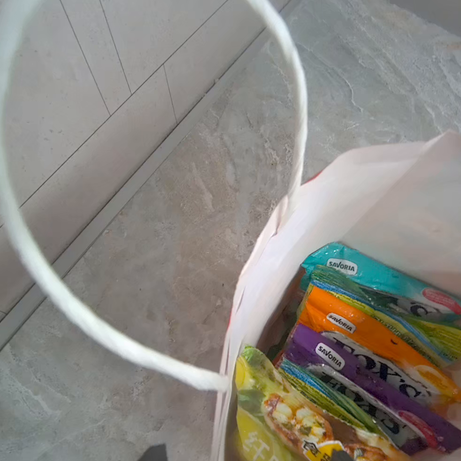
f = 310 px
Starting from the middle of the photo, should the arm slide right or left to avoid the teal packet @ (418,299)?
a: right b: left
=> b
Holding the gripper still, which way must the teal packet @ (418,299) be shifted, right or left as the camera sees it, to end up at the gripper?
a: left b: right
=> a
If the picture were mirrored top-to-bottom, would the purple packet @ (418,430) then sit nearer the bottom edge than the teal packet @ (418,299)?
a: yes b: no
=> b
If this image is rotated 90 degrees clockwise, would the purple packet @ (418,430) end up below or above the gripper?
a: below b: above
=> a
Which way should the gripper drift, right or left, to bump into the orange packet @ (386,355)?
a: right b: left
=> a
